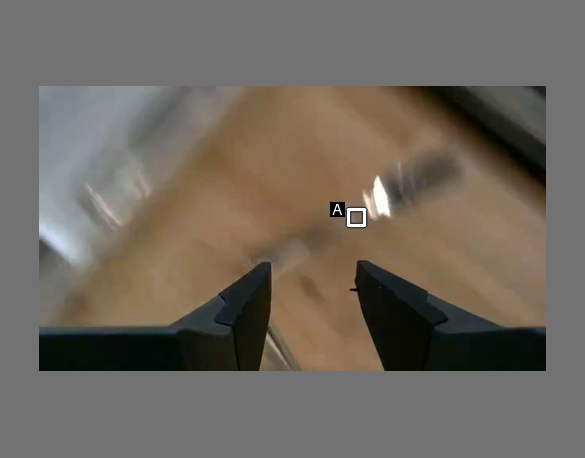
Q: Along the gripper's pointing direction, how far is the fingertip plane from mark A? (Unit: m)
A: The axial distance from the jaws to mark A is 0.118 m.
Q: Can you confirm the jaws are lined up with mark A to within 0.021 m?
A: No.
